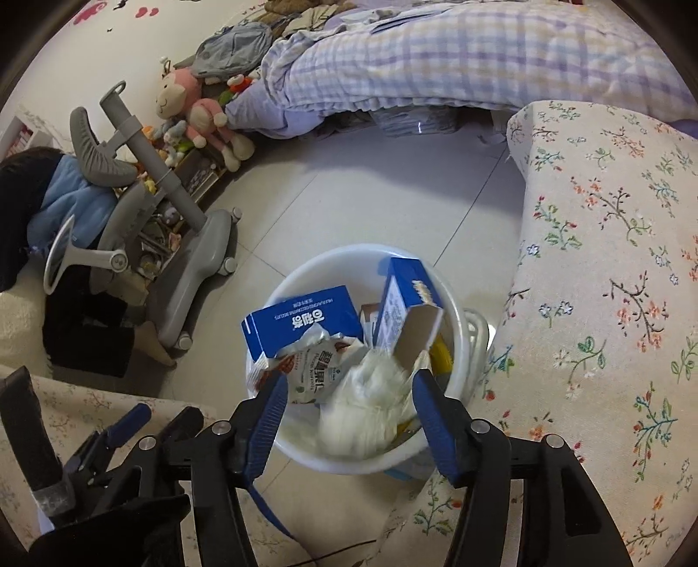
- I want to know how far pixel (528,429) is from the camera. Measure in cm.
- Around 11.1 cm
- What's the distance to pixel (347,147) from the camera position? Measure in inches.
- Around 35.0 in
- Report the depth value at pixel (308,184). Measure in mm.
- Around 888 mm
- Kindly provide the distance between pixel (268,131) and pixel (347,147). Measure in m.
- Around 0.414 m
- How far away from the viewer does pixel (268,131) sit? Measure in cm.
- Around 98.1 cm
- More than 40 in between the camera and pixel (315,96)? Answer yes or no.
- No
